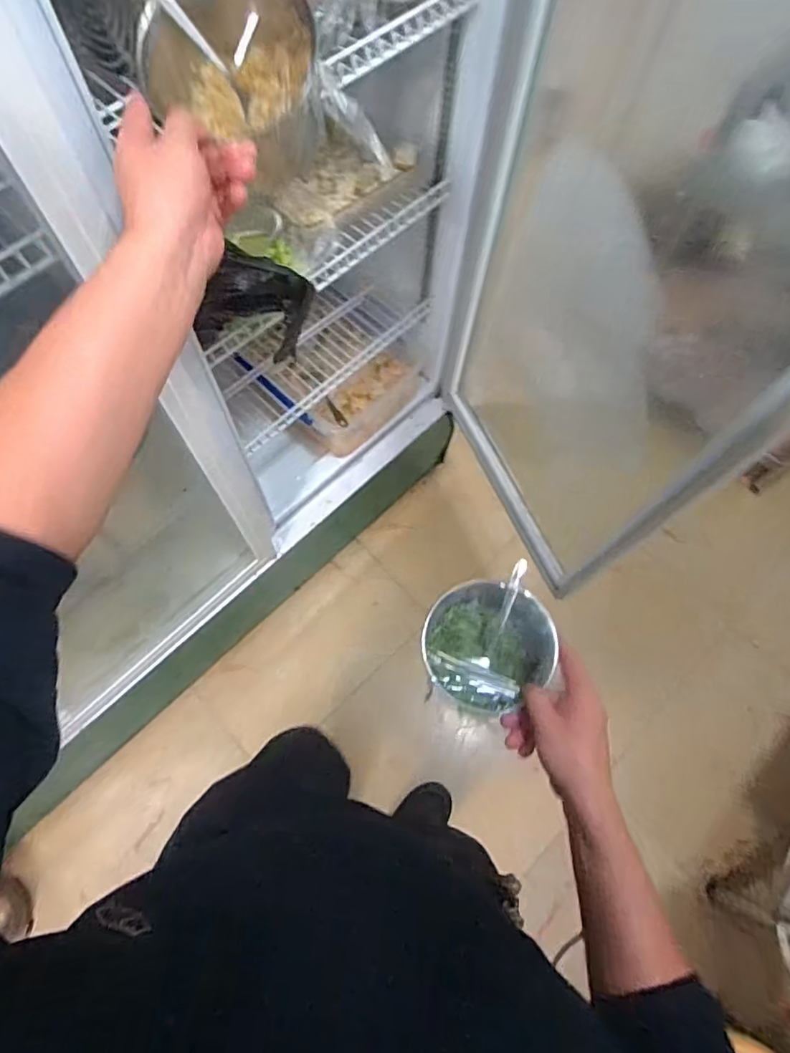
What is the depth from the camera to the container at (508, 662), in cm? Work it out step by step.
Edges: (420, 648), (559, 648)
Actual size across the line of sight: about 14.5 cm
Size in pixels = 559 - 420 = 139 px
Focal length: about 560 px
Distance from the camera = focal length * actual size / size in pixels = 560 * 14.5 / 139 = 58.4 cm
